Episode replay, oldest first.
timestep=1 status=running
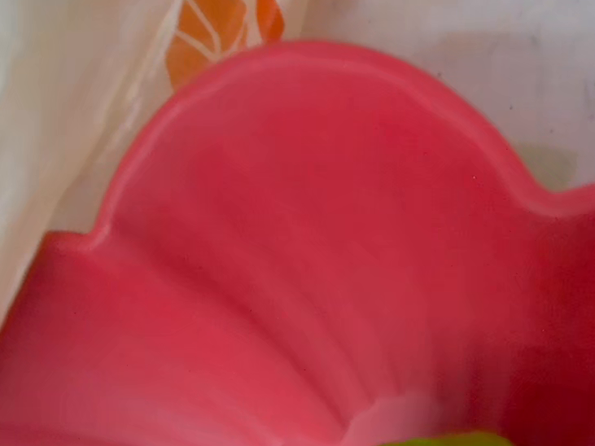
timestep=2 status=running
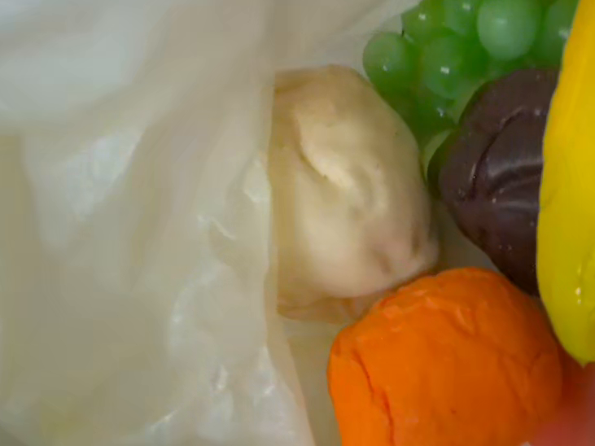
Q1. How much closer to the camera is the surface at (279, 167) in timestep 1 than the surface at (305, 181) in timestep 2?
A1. 6.4 centimeters

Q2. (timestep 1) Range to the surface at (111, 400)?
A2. ~13.4 centimeters

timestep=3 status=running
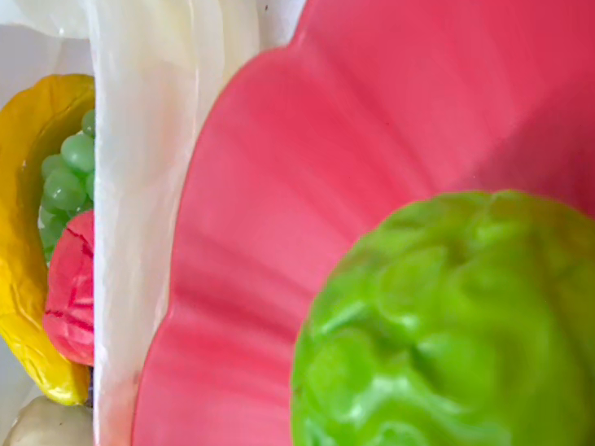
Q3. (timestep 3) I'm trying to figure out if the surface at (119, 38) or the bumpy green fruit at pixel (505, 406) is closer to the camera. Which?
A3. the bumpy green fruit at pixel (505, 406)

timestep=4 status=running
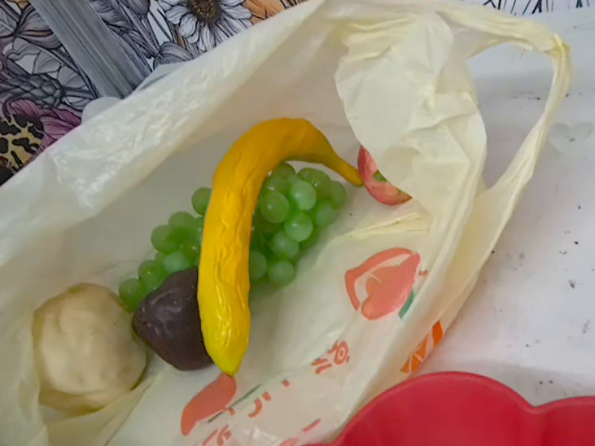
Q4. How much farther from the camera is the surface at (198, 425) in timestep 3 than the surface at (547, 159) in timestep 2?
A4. 6.8 centimeters

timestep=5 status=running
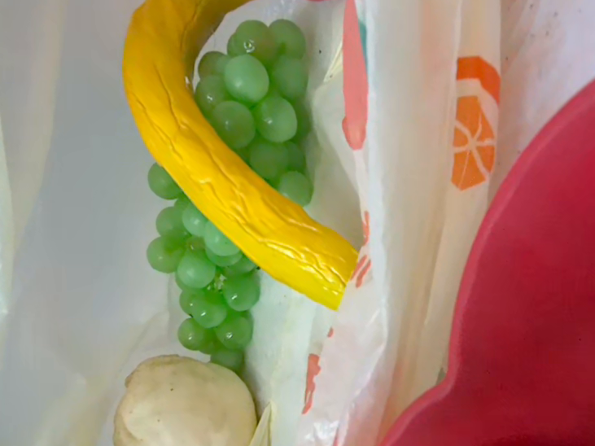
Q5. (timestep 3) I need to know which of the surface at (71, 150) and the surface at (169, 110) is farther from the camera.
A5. the surface at (71, 150)

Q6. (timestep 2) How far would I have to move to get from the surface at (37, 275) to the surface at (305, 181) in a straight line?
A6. ~6.7 centimeters

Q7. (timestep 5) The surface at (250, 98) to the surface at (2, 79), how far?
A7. ~8.5 centimeters

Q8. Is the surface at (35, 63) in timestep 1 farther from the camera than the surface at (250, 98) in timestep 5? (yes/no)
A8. no

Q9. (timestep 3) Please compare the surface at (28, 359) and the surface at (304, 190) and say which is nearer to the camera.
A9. the surface at (304, 190)

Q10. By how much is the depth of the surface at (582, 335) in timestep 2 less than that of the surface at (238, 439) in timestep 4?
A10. 15.8 centimeters

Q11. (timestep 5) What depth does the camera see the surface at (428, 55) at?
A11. ~13.6 centimeters

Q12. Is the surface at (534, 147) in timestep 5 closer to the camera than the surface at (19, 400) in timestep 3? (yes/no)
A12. yes

